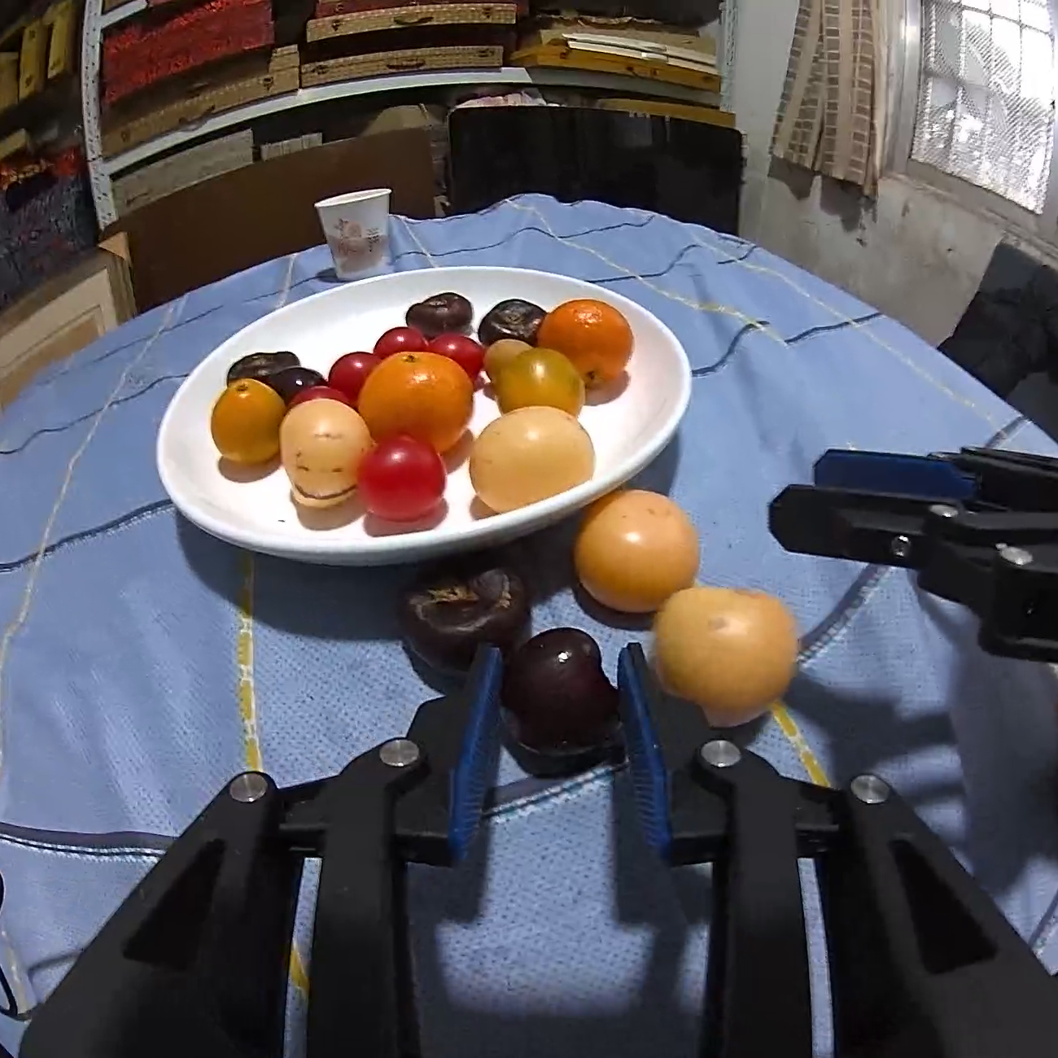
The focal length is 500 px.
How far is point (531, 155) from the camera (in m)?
1.022
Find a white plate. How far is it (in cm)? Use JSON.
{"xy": [336, 541], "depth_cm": 13.1}
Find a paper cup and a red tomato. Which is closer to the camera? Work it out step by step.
Paper cup: pixel (354, 222), depth ≈ 36.1 cm
Red tomato: pixel (400, 475), depth ≈ 15.9 cm
Comparison: 15.9 < 36.1
Answer: red tomato
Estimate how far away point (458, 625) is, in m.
0.134
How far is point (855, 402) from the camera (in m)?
0.266
